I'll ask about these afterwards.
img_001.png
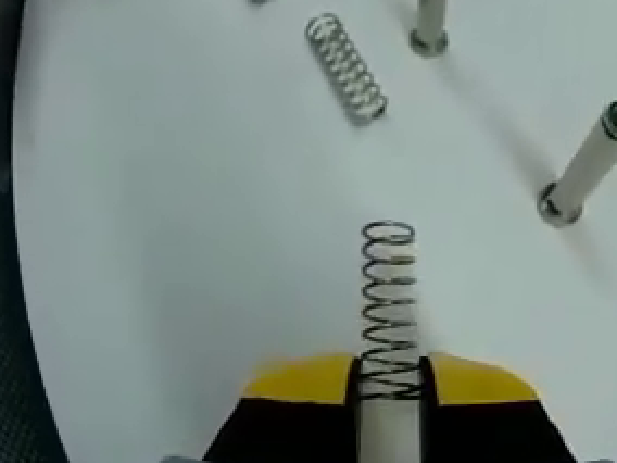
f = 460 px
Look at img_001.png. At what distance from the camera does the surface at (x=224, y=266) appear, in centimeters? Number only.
16.3

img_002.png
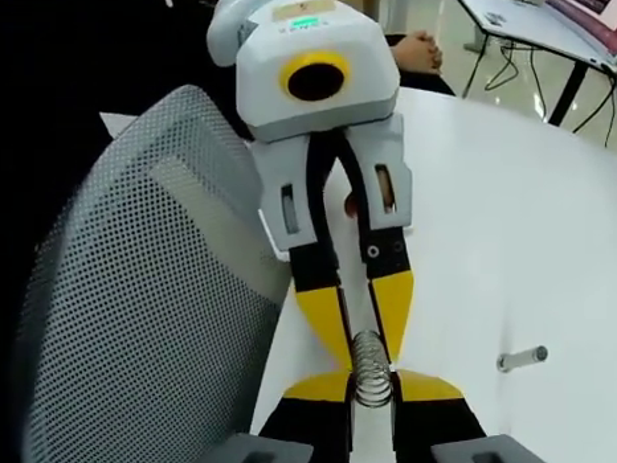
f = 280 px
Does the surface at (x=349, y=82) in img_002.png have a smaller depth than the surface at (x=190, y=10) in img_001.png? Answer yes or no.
Yes.

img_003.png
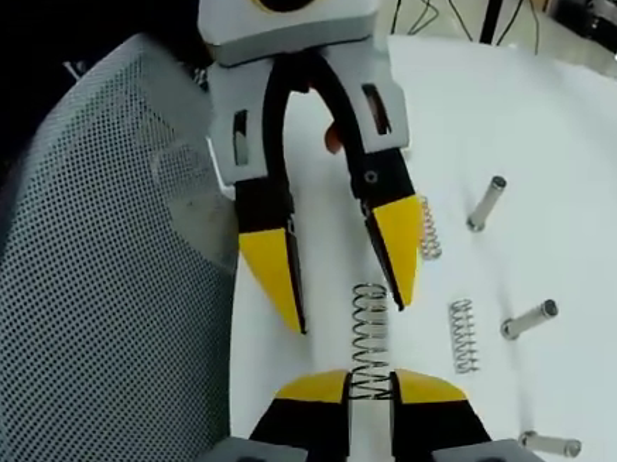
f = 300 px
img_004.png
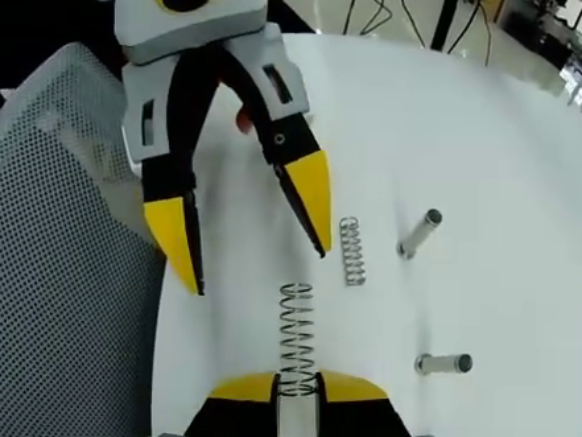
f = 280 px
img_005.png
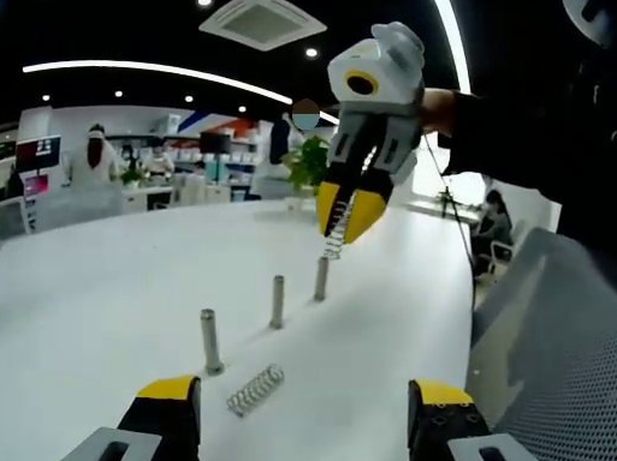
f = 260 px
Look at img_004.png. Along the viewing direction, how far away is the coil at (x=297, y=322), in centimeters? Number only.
18.6

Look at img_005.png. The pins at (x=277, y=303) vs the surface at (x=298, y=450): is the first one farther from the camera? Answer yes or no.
Yes.

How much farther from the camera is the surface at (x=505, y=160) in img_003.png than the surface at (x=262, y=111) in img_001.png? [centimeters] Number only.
7.0

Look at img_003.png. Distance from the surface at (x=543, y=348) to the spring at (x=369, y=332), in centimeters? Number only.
13.7

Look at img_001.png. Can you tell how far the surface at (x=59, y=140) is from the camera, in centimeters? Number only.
19.8

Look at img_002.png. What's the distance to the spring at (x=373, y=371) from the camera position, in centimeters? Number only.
11.2

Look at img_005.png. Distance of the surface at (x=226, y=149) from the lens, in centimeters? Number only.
361.9

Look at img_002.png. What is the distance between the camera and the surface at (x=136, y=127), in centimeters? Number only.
14.6

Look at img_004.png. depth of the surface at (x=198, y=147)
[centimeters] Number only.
27.8

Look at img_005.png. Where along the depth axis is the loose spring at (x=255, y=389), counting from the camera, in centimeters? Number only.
16.5

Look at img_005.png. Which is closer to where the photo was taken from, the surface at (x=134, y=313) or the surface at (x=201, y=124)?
surface at (x=134, y=313)

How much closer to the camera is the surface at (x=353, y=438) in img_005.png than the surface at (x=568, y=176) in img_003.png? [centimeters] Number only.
10.7

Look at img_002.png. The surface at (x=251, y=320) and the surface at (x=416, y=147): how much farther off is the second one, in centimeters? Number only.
7.2

